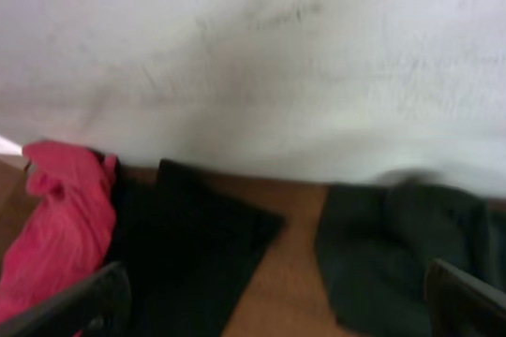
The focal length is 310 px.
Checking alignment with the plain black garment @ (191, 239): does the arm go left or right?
left
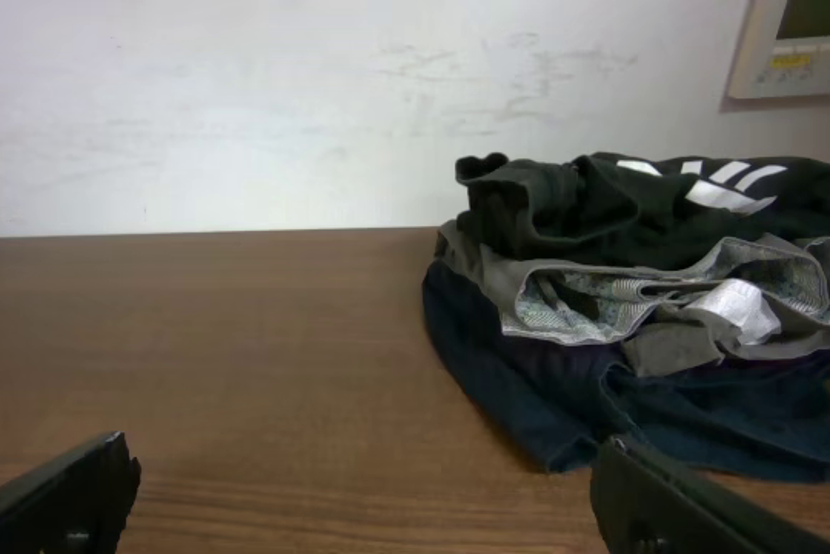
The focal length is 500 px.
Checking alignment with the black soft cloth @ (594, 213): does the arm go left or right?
right
